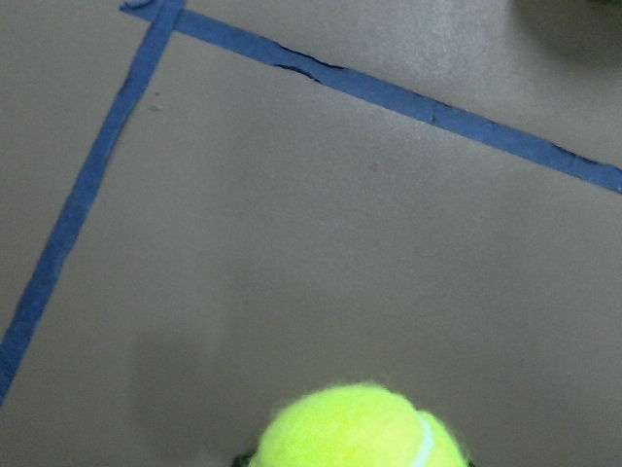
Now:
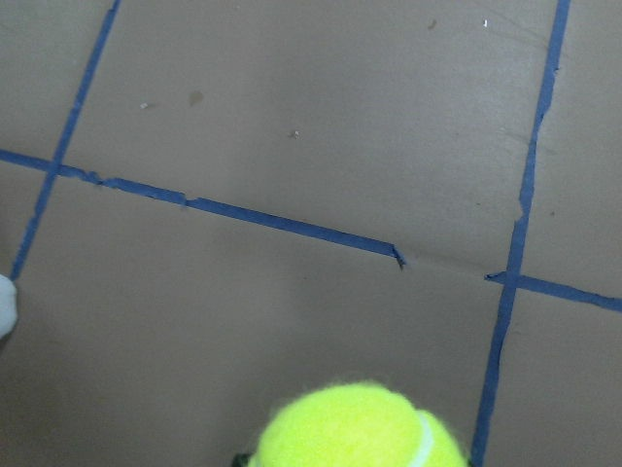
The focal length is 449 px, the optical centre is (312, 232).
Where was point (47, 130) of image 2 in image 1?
out of view
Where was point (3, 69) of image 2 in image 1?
out of view
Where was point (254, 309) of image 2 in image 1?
out of view
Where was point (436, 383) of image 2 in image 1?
out of view
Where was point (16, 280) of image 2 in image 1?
out of view
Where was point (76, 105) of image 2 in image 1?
out of view
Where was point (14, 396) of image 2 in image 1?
out of view
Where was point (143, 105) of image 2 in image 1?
out of view
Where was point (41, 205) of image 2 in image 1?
out of view
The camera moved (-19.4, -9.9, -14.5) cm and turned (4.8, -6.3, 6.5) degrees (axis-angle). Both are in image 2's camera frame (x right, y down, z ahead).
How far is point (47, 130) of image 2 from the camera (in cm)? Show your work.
Match in image 1: out of view, so can't triangulate
Estimated depth: about 41.0 cm
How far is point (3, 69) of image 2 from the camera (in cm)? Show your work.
Match in image 1: out of view, so can't triangulate
Estimated depth: about 43.0 cm
